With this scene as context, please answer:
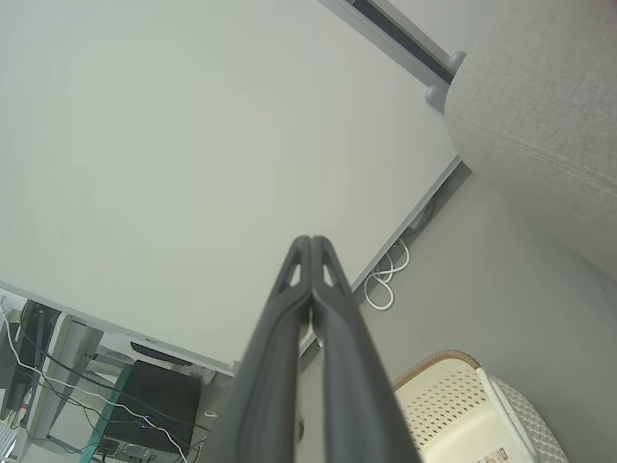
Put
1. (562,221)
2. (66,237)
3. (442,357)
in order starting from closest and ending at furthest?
(562,221), (442,357), (66,237)

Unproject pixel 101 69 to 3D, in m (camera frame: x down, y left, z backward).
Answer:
(-0.317, 0.405, -0.603)

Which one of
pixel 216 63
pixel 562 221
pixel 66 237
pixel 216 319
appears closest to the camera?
pixel 562 221

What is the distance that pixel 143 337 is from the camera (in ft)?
3.044

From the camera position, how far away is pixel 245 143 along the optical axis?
0.695 meters

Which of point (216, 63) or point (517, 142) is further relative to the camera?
point (216, 63)

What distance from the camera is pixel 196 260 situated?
825 millimetres

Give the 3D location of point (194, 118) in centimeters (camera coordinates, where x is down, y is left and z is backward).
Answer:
(-23.9, 24.2, -66.3)

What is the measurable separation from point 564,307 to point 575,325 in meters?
0.033

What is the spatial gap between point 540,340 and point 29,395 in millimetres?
1433

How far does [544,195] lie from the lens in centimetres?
25.5

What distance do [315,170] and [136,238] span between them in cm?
47.3

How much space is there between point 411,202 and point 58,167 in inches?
32.37

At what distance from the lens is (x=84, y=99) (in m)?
0.626

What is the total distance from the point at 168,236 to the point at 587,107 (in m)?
0.801

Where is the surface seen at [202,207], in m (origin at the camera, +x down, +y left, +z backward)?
(-0.058, 0.255, -0.757)

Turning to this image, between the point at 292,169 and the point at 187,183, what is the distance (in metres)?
0.242

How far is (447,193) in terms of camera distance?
84.1 cm

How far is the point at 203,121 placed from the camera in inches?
26.26

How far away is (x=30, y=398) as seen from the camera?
3.194 feet

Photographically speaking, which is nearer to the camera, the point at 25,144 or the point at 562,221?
the point at 562,221

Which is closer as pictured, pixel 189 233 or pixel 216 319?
pixel 189 233

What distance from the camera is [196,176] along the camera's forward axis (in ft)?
2.365
